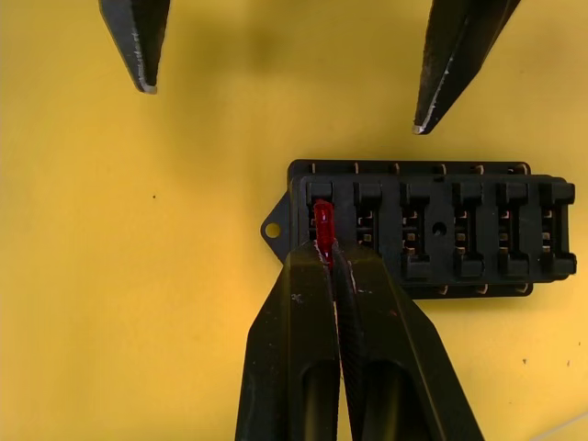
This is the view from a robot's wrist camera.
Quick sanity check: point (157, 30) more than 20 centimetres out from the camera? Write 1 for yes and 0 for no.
0
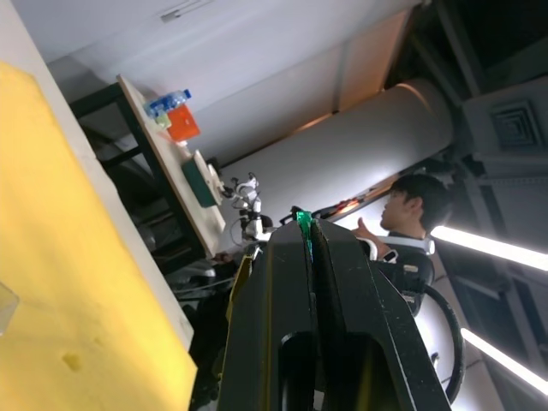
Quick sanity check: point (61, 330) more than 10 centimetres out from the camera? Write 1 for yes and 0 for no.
1
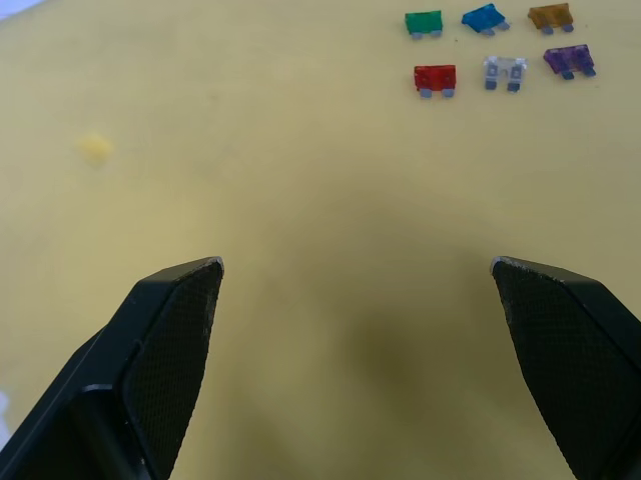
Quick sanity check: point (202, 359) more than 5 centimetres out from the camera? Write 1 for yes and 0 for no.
1
